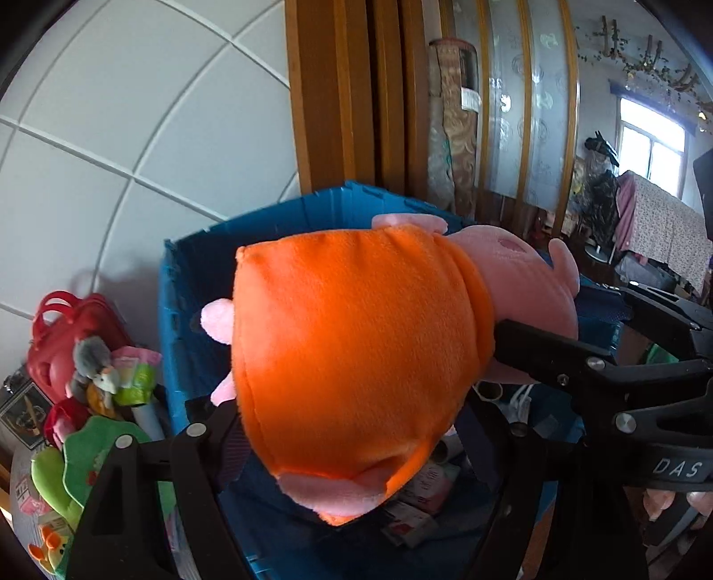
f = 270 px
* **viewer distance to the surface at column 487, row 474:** 67 mm
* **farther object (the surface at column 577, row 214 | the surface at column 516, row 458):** the surface at column 577, row 214
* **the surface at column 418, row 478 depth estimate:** 325 mm
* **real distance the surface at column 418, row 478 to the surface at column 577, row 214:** 4057 mm
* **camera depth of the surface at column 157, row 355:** 437 mm
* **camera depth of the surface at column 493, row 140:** 1066 mm
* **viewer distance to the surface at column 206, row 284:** 477 mm
